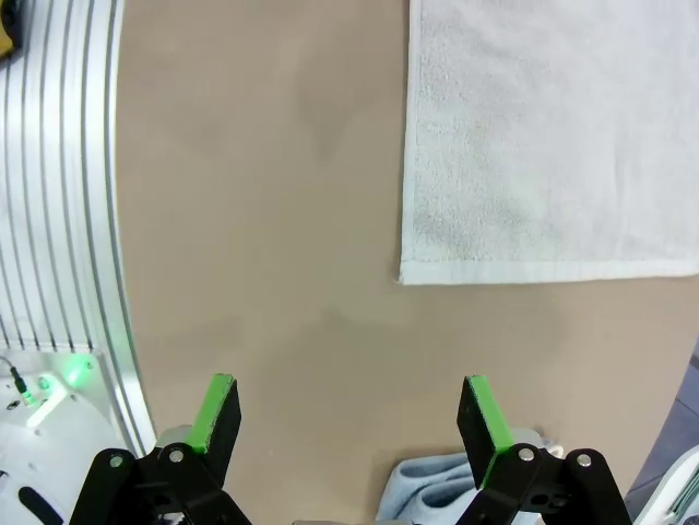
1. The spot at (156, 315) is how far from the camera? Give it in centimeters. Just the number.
25.2
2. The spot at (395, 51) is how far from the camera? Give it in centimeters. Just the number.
22.3
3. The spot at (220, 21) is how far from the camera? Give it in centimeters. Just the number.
20.2
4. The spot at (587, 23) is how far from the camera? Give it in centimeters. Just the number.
22.6
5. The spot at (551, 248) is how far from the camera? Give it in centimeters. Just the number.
27.6
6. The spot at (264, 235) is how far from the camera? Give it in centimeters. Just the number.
24.7
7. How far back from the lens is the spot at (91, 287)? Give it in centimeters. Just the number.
37.3
